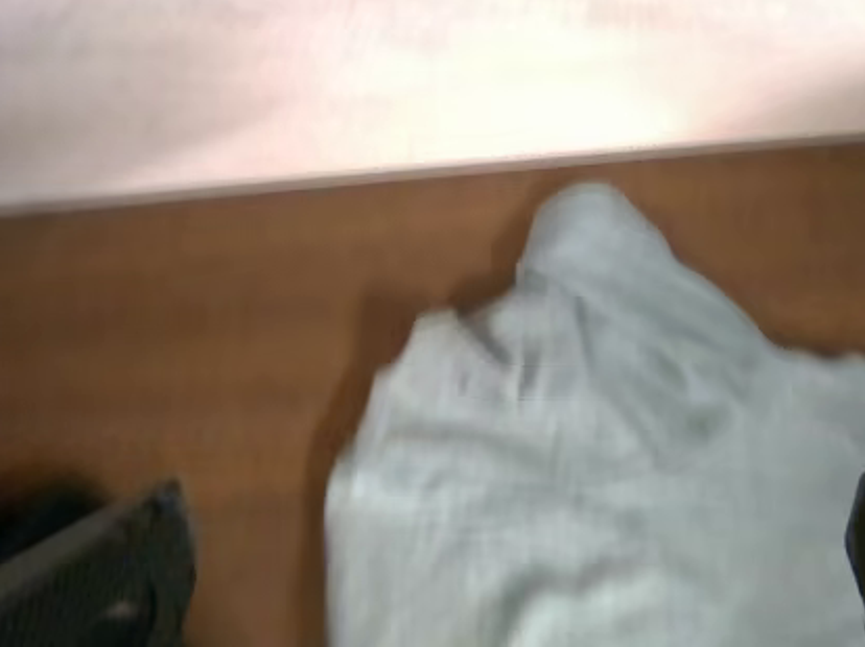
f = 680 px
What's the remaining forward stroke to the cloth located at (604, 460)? I'd say 18.1 centimetres.
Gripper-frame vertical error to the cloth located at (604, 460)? Move the gripper 15.1 centimetres down.
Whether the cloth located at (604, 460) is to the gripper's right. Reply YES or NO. YES
